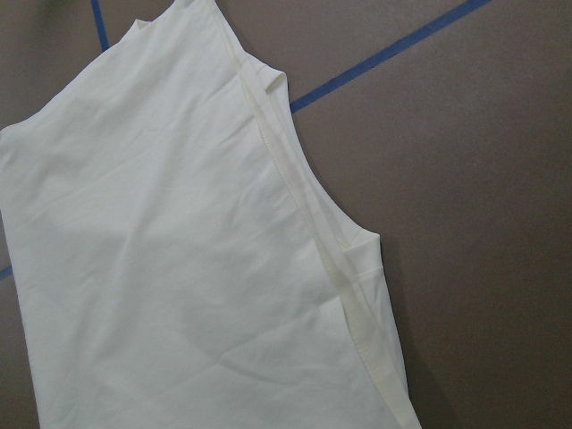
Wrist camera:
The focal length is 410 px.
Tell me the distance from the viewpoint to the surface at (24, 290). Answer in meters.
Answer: Somewhere near 0.417 m.
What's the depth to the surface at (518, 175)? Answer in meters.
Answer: Somewhere near 0.270 m.
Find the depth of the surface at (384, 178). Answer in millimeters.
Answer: It's roughly 305 mm from the lens.
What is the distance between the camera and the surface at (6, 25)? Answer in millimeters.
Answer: It's roughly 551 mm from the lens.
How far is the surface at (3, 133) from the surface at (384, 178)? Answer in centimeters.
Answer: I get 45.9 cm.
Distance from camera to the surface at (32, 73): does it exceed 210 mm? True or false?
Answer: True.
